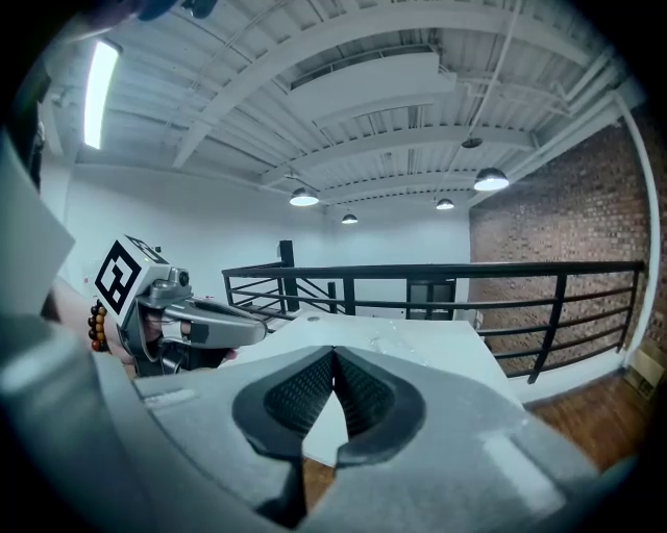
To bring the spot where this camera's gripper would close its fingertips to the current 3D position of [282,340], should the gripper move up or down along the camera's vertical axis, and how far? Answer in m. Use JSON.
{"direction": "down", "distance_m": 0.237}

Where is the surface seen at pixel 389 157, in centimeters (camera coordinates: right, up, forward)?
(119.5, 238.9, 291.9)

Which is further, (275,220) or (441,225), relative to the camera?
(441,225)

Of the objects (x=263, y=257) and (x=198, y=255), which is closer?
(x=198, y=255)

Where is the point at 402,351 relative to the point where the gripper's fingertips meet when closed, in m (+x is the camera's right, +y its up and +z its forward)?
(0.230, -0.221, 0.348)

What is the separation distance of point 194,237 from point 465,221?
26.168ft

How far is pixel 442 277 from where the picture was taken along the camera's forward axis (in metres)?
0.75

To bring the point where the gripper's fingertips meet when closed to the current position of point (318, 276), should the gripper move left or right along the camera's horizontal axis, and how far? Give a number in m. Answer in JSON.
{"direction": "left", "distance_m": 0.100}

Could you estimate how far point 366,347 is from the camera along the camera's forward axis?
19.85 inches

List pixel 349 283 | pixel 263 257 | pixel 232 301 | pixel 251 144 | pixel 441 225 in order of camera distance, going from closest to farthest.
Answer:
pixel 349 283 < pixel 232 301 < pixel 251 144 < pixel 263 257 < pixel 441 225

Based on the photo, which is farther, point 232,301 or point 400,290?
point 400,290

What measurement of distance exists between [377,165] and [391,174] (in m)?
0.73

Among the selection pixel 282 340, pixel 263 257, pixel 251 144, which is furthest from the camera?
pixel 263 257

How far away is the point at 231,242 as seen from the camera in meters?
2.85

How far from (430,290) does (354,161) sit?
5623 mm

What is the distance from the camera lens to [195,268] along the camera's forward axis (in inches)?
86.32

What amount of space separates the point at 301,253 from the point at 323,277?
13.223 ft

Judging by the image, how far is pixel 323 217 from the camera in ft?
20.35

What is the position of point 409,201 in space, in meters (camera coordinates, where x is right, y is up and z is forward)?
(2.876, 2.542, 5.472)

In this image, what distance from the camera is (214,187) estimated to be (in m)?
2.41

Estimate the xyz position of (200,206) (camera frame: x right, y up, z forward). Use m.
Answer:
(-2.391, 1.091, 2.221)

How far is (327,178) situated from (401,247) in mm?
3791

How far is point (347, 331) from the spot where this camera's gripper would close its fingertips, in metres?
0.56

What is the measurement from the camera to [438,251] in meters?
5.42

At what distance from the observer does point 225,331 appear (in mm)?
127

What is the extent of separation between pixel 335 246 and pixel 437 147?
199.39 inches

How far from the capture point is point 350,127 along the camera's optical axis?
2065mm
